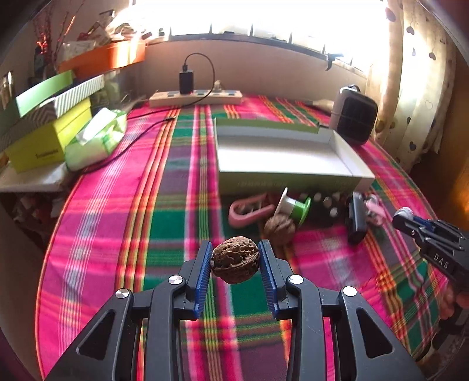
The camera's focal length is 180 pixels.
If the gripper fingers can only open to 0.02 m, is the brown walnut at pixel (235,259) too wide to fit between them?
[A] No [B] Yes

[B]

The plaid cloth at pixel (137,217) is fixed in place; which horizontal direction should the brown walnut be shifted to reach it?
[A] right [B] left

[B]

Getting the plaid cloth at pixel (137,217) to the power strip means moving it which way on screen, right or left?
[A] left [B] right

[B]

